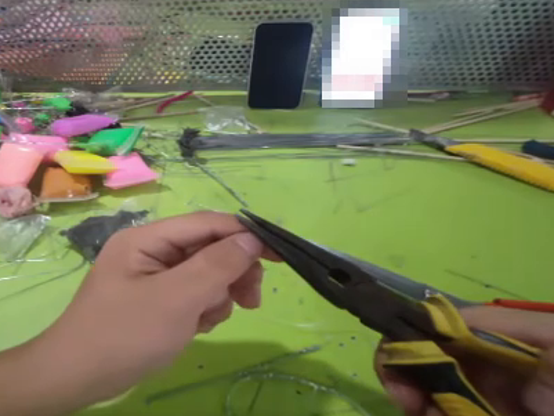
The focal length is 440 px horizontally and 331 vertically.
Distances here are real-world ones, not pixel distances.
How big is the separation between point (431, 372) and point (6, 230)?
0.31 metres

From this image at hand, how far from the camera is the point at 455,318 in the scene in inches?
8.83

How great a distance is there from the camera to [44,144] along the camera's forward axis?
421 millimetres

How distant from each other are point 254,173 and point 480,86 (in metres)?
0.43

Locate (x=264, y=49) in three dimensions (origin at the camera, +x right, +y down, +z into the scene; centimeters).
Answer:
(-1.1, -26.8, 55.2)

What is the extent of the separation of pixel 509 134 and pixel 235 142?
12.45 inches

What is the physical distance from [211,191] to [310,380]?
22.8 cm

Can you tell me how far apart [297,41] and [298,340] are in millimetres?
456

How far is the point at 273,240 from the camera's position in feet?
0.72

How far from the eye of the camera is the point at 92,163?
0.40 m

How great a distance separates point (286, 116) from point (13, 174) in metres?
0.36

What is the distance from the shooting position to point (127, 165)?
1.409 ft

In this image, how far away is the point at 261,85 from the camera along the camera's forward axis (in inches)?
22.94

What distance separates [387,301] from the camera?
0.728 ft

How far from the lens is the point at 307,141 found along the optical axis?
0.55 meters

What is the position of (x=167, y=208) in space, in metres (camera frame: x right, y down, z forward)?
(-0.102, 0.002, 0.412)

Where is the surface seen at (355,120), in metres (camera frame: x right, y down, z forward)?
(0.098, -0.153, 0.610)

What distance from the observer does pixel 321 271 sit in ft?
0.72
